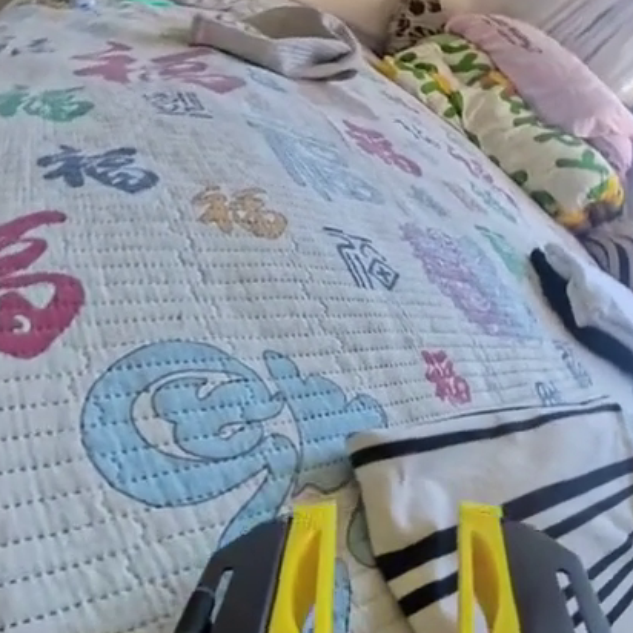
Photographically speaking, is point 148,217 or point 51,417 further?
point 148,217

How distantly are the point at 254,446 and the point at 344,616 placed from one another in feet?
0.31

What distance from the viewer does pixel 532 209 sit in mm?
1183

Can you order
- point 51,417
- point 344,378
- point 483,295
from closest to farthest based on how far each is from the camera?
point 51,417 → point 344,378 → point 483,295

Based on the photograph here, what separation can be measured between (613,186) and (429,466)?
158.5 centimetres

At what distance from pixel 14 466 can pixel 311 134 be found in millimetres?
522

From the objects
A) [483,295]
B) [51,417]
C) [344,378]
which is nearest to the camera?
[51,417]

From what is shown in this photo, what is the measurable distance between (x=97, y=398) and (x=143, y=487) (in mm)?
50

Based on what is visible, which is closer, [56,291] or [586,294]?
[56,291]

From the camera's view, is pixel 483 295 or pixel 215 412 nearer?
pixel 215 412

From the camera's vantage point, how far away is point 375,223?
46.2 cm

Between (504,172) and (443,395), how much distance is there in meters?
1.30

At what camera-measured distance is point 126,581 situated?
136 mm

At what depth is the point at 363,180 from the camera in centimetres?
53.9

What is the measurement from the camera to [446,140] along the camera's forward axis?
3.523 feet

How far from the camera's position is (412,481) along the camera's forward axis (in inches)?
8.35

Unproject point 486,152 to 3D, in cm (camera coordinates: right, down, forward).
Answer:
(53.7, -59.8, 142.8)

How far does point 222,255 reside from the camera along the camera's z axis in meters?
0.30

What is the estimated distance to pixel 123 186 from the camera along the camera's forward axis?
0.32 meters

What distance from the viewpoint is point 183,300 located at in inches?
10.29

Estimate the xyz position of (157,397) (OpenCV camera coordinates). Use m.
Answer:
(-0.079, 0.035, 0.207)

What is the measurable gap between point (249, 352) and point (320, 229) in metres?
0.17

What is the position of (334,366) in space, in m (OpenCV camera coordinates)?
(0.011, 0.032, 0.284)
